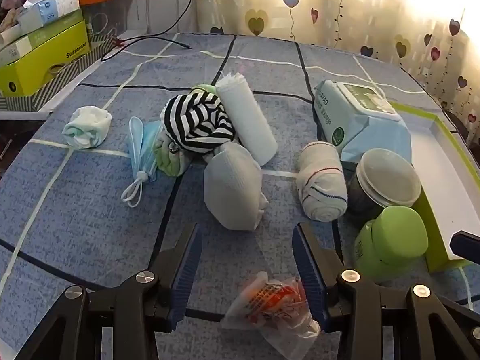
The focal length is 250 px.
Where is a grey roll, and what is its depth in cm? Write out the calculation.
Pixel: (234, 189)
Edge pixels: (235, 142), (235, 230)
Apparent size = 230 − 142 = 88 px
Real size ≈ 7.9 cm
Distance from the camera = focal length × real size ÷ apparent size = 250 × 7.9 ÷ 88 = 22.4 cm
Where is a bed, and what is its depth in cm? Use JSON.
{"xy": [84, 230], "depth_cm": 20.1}
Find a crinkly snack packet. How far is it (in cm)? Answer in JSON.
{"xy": [274, 310], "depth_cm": 14.9}
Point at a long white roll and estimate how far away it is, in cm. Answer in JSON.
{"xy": [246, 114], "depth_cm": 24.9}
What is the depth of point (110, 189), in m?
0.239
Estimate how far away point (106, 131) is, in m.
0.281
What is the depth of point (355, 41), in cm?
63.3
